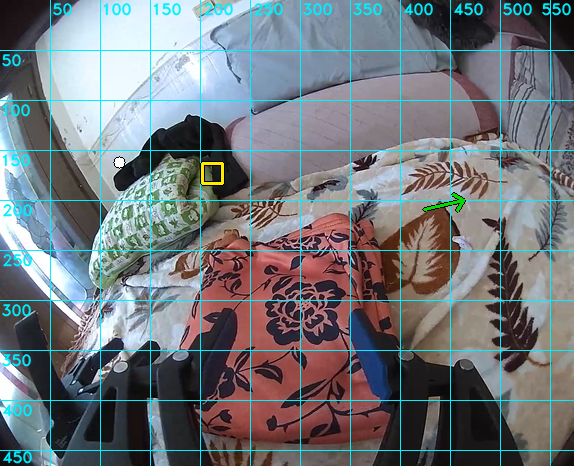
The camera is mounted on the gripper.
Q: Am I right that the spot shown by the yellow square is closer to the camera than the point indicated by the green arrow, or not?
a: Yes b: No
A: b
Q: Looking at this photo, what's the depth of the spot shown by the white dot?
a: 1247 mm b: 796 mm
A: b
